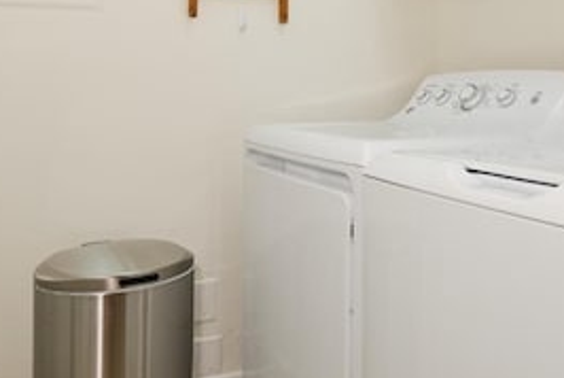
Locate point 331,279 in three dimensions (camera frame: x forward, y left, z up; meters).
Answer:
(1.30, -0.11, -0.18)

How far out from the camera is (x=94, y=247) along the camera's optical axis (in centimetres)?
165

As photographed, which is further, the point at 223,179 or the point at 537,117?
the point at 223,179

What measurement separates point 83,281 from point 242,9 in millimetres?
1000

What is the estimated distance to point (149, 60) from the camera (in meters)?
1.88

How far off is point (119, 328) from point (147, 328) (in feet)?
0.22

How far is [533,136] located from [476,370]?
77cm

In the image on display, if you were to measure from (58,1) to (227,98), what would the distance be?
1.89 feet

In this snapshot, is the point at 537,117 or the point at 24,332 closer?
the point at 537,117

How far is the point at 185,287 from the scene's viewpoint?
5.21ft

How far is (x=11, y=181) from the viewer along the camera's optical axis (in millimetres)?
1793

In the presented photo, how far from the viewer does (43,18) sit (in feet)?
5.77

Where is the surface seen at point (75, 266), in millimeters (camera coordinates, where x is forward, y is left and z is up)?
(1501, 487, -176)

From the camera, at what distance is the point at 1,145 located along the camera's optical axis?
1768 millimetres

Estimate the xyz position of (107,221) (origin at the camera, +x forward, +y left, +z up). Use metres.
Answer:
(1.89, 0.52, -0.09)

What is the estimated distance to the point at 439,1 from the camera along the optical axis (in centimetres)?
224

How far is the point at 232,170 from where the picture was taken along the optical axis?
2008mm

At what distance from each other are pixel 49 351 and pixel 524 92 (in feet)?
4.43

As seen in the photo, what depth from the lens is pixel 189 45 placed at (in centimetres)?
192

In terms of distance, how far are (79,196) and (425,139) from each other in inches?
41.8
